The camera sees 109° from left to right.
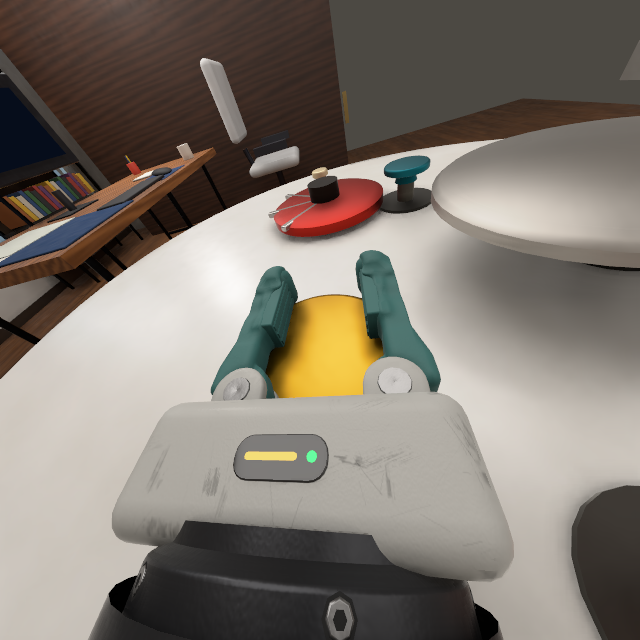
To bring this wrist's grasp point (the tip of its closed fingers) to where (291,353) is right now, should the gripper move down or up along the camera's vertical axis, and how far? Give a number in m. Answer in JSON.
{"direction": "down", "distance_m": 0.038}

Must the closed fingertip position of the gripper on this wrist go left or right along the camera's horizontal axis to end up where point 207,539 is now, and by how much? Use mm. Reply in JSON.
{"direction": "left", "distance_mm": 20}

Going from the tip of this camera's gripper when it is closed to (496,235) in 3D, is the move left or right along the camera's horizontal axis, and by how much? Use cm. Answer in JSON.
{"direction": "right", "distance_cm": 12.2}

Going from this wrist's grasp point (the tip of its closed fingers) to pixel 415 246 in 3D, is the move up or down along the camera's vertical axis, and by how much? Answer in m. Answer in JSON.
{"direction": "up", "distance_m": 0.079}

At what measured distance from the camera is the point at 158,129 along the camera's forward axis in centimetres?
240.3

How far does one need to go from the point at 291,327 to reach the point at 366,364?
0.141 feet

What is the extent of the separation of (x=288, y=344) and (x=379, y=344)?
0.042 meters

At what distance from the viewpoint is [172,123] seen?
93.53 inches

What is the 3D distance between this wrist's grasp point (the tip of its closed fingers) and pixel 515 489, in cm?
16.4

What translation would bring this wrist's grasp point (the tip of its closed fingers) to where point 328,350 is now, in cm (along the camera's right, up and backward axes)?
(0.1, -3.6, 2.2)

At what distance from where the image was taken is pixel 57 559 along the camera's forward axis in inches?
6.31

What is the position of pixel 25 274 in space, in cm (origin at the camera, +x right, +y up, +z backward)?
(-102.7, 15.9, -78.5)

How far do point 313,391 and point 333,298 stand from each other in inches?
2.08

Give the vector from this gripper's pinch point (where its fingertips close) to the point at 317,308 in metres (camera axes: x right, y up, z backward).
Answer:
(-0.004, -0.016, 0.002)

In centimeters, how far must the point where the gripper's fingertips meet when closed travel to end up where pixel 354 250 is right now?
24.0

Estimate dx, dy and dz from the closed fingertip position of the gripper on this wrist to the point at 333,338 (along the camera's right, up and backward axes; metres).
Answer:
(0.003, -0.031, 0.018)

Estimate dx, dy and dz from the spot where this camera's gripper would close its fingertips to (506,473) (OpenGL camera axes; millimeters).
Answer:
(110, -115, -15)

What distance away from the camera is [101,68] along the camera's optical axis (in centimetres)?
207.8

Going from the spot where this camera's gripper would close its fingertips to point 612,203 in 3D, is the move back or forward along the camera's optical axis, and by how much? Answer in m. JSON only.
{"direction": "forward", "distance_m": 0.022}

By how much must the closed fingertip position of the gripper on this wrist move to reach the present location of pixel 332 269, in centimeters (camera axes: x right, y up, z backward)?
(1.5, 4.9, -20.0)
